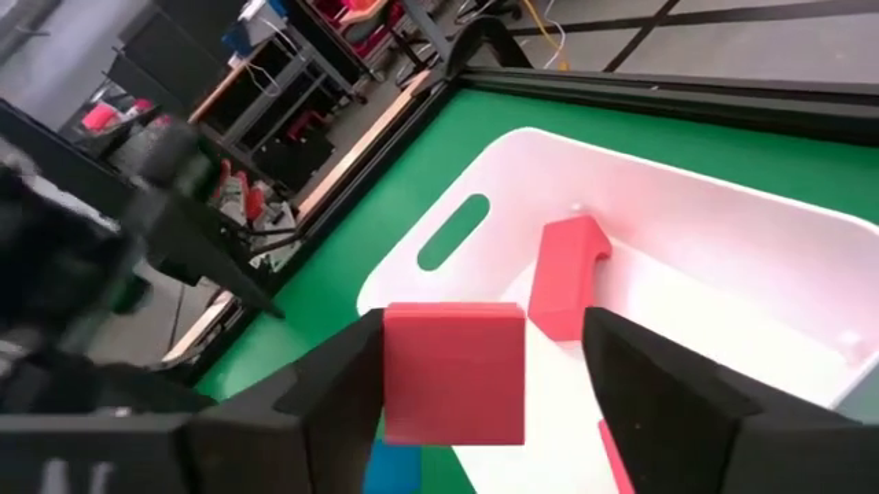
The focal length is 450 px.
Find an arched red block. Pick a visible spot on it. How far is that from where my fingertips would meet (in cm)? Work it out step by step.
Where the fingertips would meet: pixel (484, 326), depth ≈ 10.9 cm
Arched red block: pixel (566, 279), depth ≈ 21.9 cm
Ahead = object depth − fingertip depth = 21.9 − 10.9 = 11.0 cm
Right of the fingertips ≈ 5.1 cm
Down from the fingertips ≈ -0.4 cm
Straight-line distance = √(ahead² + right² + down²) = √(11.0² + 5.1² + (-0.4)²) = 12.1 cm
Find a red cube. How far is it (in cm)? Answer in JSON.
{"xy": [453, 373], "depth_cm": 9.4}
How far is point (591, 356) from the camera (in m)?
0.10
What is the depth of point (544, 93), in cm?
39.2
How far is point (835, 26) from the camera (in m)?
1.21
